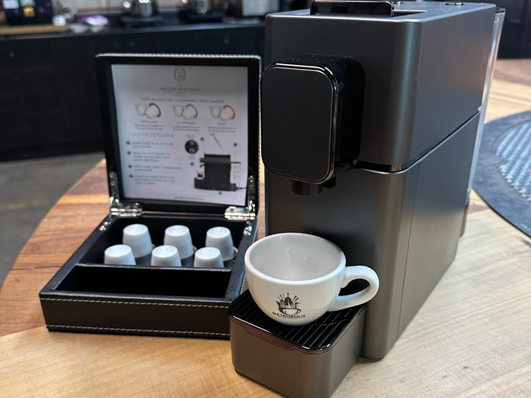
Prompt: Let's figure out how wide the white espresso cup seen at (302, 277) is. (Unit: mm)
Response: 77 millimeters

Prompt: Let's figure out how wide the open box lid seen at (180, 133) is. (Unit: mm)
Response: 208 millimeters

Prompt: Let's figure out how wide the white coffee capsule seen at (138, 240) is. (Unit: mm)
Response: 29 millimeters

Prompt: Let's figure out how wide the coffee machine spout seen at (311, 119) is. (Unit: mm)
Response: 77 millimeters

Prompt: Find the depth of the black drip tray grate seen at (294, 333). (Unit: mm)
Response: 634 millimeters

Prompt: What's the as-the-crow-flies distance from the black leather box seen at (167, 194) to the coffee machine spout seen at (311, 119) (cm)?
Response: 36.1 centimeters

